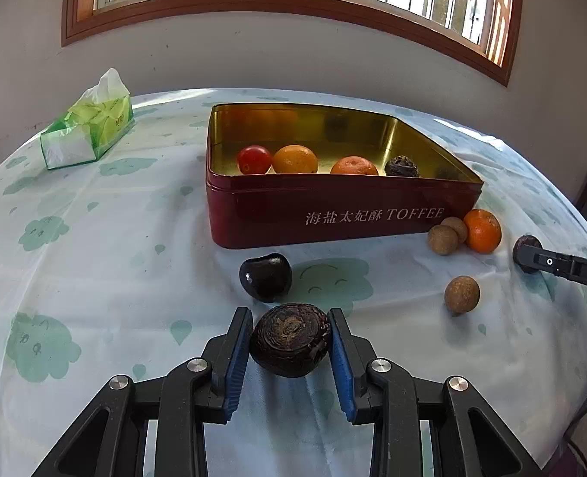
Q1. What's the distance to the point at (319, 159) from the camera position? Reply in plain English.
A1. The camera is 28.4 cm from the point at (319, 159).

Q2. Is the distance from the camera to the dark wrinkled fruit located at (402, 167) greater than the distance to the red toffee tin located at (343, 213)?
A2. yes

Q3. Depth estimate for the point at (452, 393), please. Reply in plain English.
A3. Approximately 6.0 cm.

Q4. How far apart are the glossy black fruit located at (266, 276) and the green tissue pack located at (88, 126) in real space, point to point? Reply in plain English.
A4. roughly 28.6 cm

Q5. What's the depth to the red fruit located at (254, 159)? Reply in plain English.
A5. Looks like 21.9 cm.

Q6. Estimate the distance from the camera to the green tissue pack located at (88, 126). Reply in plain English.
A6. It's about 22.1 cm away.

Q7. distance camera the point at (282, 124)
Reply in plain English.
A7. About 29.4 cm.

